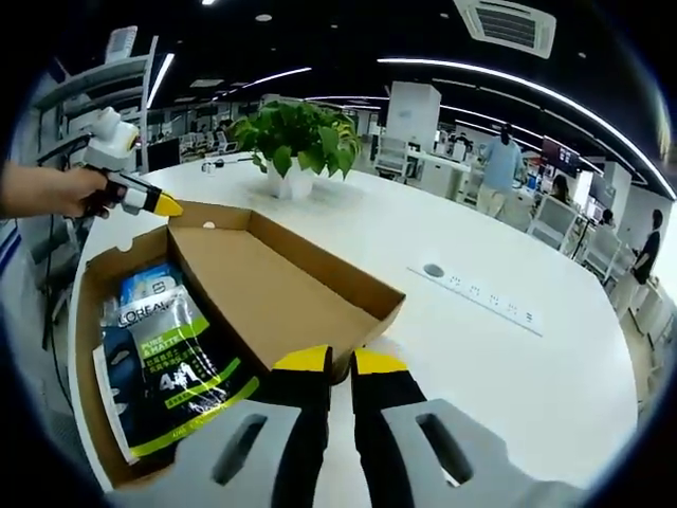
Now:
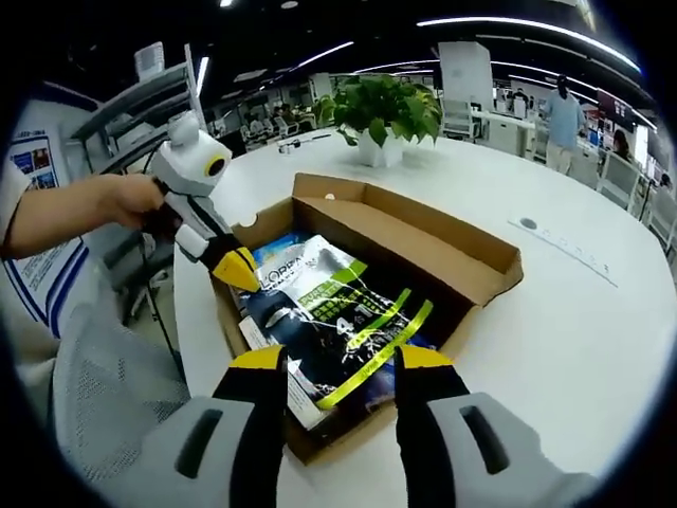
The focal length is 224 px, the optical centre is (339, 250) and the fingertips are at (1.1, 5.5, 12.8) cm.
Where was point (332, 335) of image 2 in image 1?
[155, 389]
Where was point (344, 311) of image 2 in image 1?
[172, 368]
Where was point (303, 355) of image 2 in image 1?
[129, 400]
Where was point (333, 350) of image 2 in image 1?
[152, 404]
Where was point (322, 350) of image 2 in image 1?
[143, 401]
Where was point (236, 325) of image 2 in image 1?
[90, 352]
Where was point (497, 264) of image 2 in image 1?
[377, 310]
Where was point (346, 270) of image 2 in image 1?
[188, 325]
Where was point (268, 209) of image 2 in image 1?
[144, 235]
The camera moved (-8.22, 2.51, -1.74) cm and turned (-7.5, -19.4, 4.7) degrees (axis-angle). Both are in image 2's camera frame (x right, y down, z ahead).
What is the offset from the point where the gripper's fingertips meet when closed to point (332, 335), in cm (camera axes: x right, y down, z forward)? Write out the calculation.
In image 1: (155, 389)
Lens distortion: too large to triangulate
Depth by eye ≈ 16.3 cm
Right of the camera ≈ -0.5 cm
Down from the camera ≈ 6.5 cm
From the fingertips = (right, down, depth) - fingertips = (-0.5, 6.5, 16.3) - (1.1, 5.5, 12.8) = (-1.6, 1.0, 3.5) cm
Between the fingers? no
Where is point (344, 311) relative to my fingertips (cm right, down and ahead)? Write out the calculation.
In image 1: (172, 368)
Lens distortion: too large to triangulate
Depth by eye ≈ 17.9 cm
Right of the camera = (x - centre x) × depth / focal length = (344 - 339) × 17.9 / 224 = 0.4 cm
Down from the camera = (y - centre y) × depth / focal length = (311 - 250) × 17.9 / 224 = 4.9 cm
From the fingertips = (right, down, depth) - fingertips = (0.4, 4.9, 17.9) - (1.1, 5.5, 12.8) = (-0.7, -0.6, 5.1) cm
Between the fingers? no
